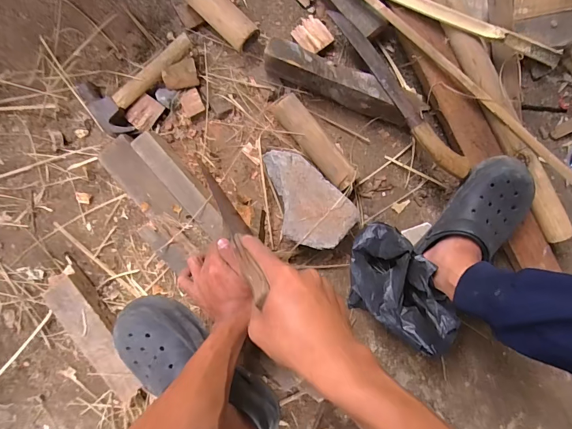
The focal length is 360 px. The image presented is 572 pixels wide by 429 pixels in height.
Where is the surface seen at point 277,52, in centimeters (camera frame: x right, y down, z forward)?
(-1.1, -26.3, 58.3)

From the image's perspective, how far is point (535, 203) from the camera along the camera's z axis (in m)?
0.588

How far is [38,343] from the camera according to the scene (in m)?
0.680

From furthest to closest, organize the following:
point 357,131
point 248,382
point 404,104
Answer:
point 357,131
point 404,104
point 248,382

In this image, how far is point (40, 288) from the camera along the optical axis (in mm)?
671

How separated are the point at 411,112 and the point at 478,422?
604 millimetres

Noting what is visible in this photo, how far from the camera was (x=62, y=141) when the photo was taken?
2.168ft

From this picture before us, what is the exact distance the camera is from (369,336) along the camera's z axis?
2.156 ft

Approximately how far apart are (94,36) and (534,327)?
80.6 cm

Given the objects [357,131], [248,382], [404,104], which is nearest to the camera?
[248,382]

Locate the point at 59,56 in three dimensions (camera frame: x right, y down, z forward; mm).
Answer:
(-382, -268, 644)

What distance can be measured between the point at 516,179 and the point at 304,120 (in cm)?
34.9

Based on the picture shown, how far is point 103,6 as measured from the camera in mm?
655

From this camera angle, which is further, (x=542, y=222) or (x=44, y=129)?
(x=44, y=129)

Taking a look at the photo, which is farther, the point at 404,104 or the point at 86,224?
the point at 86,224

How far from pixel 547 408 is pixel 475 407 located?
0.140 m

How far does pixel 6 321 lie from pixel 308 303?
64.2 cm

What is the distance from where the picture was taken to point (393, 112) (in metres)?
0.597

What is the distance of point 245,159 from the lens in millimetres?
654

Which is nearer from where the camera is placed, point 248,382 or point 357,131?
point 248,382

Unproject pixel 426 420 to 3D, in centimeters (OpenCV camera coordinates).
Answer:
(9.9, 14.4, 24.3)

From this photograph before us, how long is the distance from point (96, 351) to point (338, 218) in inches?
18.38

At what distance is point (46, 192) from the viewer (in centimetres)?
65.5
